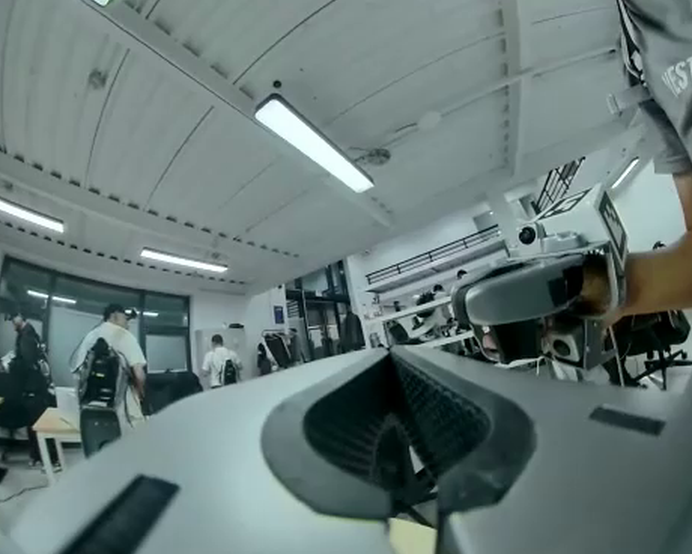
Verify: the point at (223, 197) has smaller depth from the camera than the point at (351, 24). no
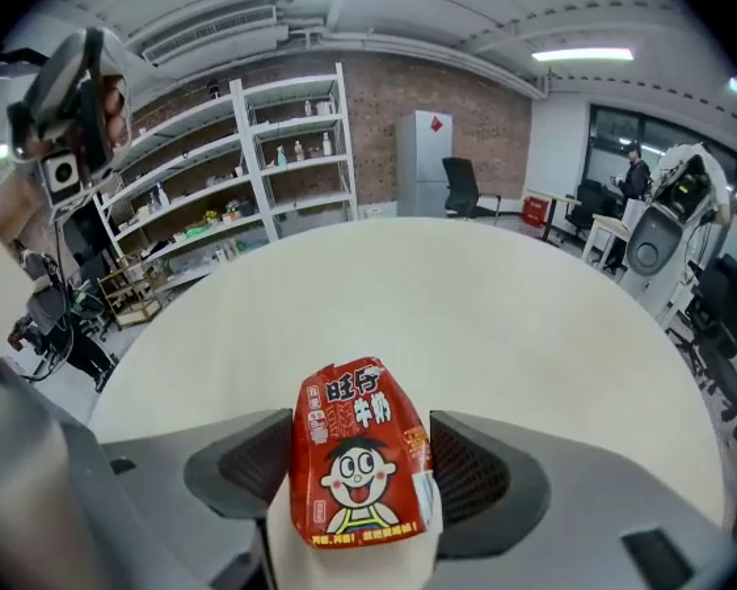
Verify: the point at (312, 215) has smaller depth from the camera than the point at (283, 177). no
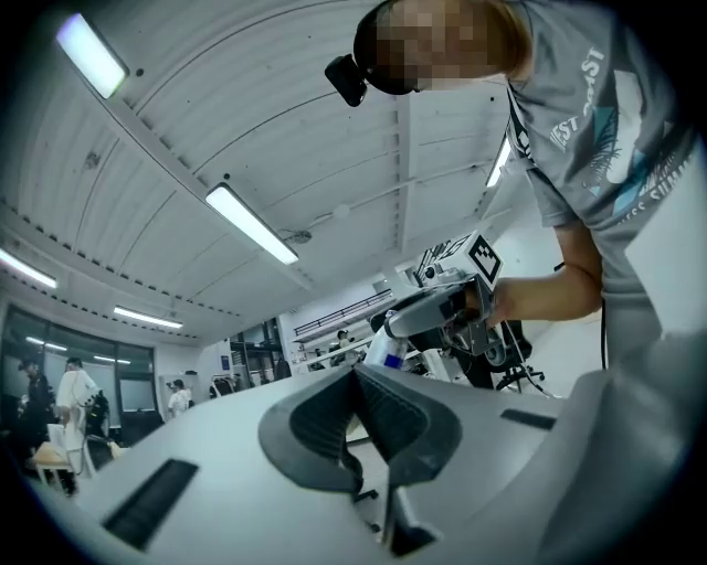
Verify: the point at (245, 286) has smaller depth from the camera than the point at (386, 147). no
